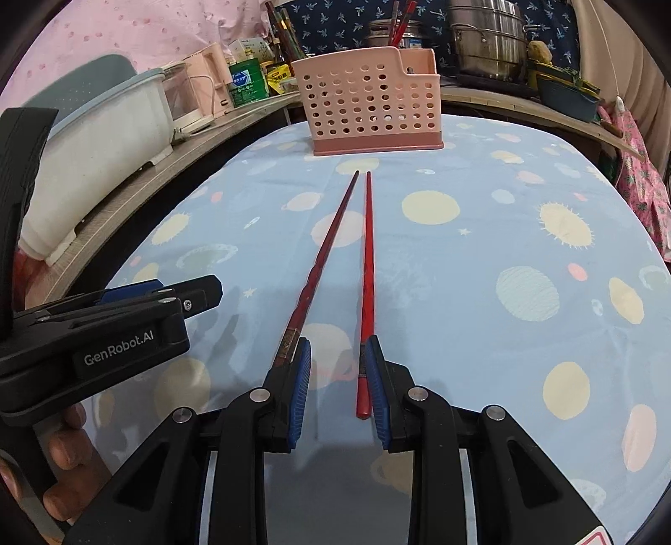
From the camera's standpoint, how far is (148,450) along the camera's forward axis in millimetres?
43

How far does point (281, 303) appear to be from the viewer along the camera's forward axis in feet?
0.561

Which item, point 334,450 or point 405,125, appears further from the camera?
point 405,125

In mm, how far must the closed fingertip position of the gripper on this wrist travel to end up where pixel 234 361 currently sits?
69

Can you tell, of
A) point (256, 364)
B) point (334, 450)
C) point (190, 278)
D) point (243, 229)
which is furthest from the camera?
point (243, 229)

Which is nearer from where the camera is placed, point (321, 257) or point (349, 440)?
point (349, 440)

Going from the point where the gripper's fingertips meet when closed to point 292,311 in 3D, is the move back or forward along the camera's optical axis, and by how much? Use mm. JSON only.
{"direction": "forward", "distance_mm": 36}

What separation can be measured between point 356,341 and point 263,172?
292mm

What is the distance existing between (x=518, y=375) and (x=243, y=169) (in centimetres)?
41.9

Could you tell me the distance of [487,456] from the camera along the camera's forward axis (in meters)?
0.047

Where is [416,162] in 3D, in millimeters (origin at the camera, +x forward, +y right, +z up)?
(273, 93, 140)

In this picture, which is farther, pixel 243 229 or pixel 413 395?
pixel 243 229

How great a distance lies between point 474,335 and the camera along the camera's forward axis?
0.129 meters

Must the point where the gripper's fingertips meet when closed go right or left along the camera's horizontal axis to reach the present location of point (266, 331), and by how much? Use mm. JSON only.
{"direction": "left", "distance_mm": 46}

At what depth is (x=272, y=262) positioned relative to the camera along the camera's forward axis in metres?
0.201

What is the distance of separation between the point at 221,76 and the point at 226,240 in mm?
643

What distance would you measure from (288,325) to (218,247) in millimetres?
130

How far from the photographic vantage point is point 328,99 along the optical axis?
0.899ft

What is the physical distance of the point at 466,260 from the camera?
6.49 inches

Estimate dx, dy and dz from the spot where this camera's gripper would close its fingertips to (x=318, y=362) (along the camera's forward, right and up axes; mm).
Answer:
(9, -11, -8)

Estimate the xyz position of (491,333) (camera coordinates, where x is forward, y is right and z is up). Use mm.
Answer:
(127, 87, -29)

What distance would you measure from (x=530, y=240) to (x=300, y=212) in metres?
0.208

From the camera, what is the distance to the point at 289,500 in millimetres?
89

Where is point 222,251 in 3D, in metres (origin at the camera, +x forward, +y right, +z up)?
(0.227, -0.109, 0.029)

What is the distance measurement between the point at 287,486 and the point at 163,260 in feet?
0.850

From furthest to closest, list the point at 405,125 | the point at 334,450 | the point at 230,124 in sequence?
1. the point at 230,124
2. the point at 405,125
3. the point at 334,450

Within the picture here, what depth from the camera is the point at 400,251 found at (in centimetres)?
18.2
